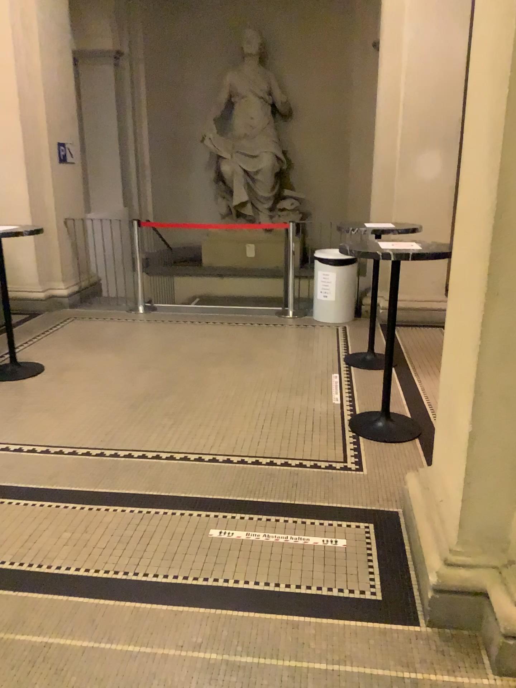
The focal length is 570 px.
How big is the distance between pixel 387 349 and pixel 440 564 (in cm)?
159

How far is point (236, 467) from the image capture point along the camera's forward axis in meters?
3.05

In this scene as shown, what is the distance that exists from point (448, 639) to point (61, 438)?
236 cm

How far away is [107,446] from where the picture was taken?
3279 mm

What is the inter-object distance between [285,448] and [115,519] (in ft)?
3.44

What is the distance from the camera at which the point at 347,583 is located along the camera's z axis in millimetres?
2172

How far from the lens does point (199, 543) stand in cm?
241

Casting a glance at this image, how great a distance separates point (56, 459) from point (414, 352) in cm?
311

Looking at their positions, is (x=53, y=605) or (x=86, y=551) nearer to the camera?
(x=53, y=605)

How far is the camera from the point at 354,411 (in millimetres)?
3797

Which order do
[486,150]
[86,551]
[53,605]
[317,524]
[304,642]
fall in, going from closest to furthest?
1. [486,150]
2. [304,642]
3. [53,605]
4. [86,551]
5. [317,524]

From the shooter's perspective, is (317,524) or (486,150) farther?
(317,524)

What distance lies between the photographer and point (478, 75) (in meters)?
1.75

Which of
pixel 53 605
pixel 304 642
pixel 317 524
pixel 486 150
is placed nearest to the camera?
pixel 486 150

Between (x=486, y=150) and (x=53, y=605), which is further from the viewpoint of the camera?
(x=53, y=605)

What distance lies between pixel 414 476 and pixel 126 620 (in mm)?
1280

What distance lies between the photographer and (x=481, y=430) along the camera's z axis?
184 cm

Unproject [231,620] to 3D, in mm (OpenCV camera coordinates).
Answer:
(-90, 991, 1995)

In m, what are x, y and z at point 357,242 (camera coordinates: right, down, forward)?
(0.75, -0.71, 4.28)

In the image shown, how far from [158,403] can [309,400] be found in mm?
1022

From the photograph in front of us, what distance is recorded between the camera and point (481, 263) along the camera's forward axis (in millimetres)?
1845

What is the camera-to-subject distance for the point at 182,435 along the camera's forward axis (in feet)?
11.2

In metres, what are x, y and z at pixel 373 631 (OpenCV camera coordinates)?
(0.40, 1.00, 1.95)
